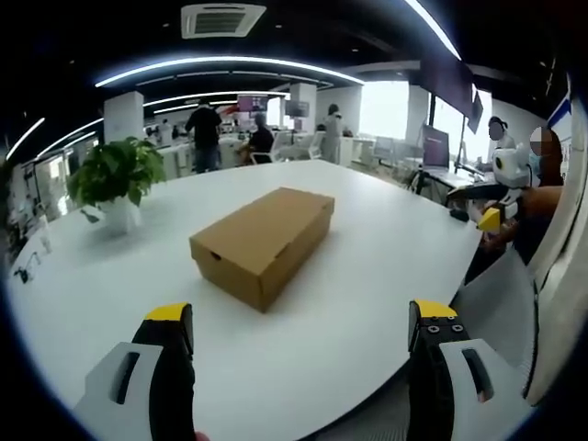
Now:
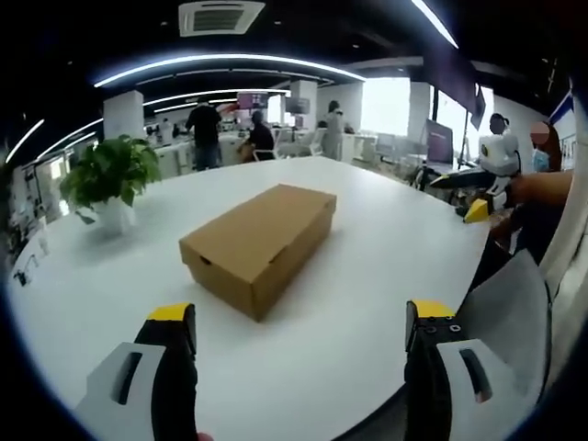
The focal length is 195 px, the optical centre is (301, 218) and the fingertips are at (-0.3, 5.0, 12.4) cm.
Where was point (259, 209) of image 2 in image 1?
[262, 210]
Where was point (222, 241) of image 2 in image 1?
[230, 238]
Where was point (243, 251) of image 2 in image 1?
[250, 247]
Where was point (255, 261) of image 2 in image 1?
[262, 256]
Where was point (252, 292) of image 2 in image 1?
[259, 284]
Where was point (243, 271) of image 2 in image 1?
[251, 265]
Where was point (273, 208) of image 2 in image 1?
[275, 209]
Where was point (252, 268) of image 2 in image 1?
[258, 262]
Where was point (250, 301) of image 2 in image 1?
[257, 293]
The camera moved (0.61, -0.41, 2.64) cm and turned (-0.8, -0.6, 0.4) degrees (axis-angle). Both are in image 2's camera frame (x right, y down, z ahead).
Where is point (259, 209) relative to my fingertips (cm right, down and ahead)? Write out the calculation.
Match in image 1: (262, 210)
Lens distortion: small
With the camera's turn undone = (262, 210) rotated by (0.8, 0.6, -0.4) degrees = (264, 208)
Parallax in x = 264 - 259 = 5 px, too small to triangulate
Depth: about 36.7 cm
Right of the camera: about -8.0 cm
Down from the camera: about -1.9 cm
From the fingertips = (right, down, depth) - fingertips = (-8.0, -1.9, 36.7) - (-0.3, 5.0, 12.4) = (-7.7, -6.9, 24.3) cm
If I closed now, would that point be between the fingertips? no
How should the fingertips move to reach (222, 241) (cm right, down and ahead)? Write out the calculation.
Match in image 1: (230, 238)
Lens distortion: small
With the camera's turn undone = (230, 238) rotated by (0.8, 0.6, -0.4) degrees = (233, 236)
Parallax in x = 233 - 222 = 11 px
Pixels from centre = 233 - 301 = -68 px
Depth = (focal length * move right - pixels from centre * move ahead) / parallax = (195 * 0.61 - (-68) * 2.64) / 11 = (118.95 - (-179.52)) / 11 = 298.47 / 11 = 27.1 cm
Right of the camera: about -11.7 cm
Down from the camera: about 3.3 cm
From the fingertips = (right, down, depth) - fingertips = (-11.7, 3.3, 27.1) - (-0.3, 5.0, 12.4) = (-11.4, -1.7, 14.7) cm
If I closed now, would that point be between the fingertips? no
